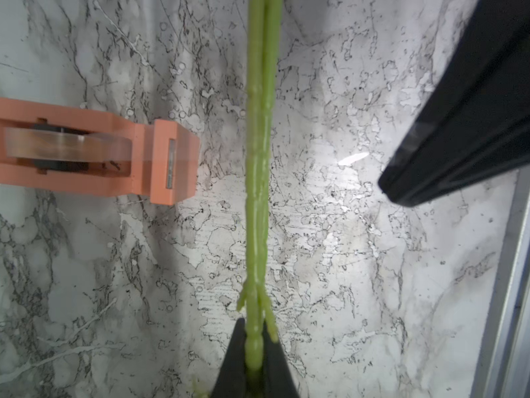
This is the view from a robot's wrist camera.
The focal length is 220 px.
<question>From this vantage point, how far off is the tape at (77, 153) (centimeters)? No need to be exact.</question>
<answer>Around 12 cm.</answer>
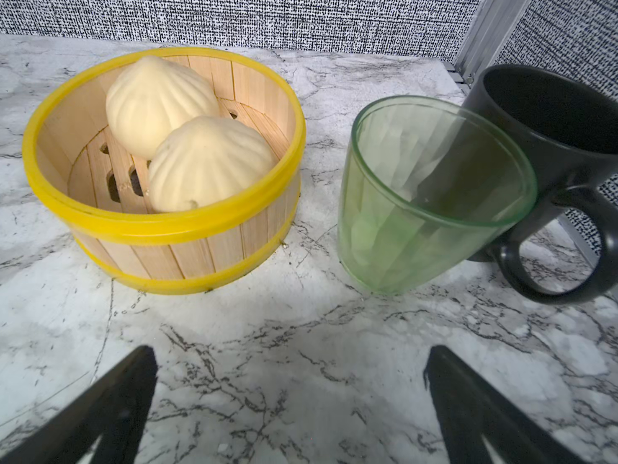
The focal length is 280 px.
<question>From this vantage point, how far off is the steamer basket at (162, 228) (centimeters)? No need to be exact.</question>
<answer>Around 13 cm.</answer>
